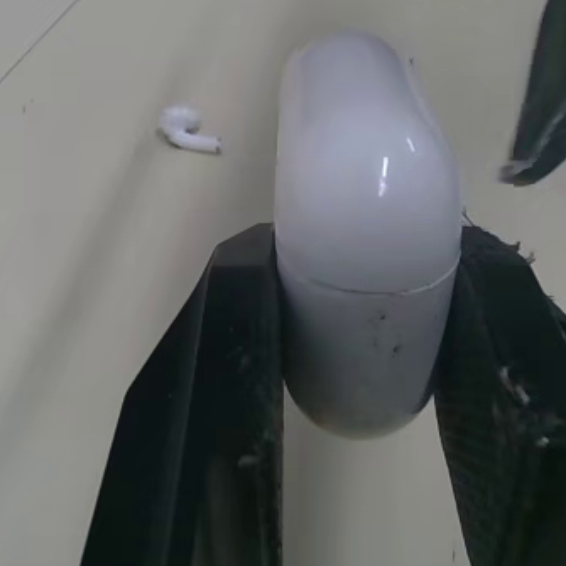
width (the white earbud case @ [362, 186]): 2.0cm
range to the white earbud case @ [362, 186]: 6.7cm
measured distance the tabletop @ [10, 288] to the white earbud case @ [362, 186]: 19.3cm
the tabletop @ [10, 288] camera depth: 22.5cm
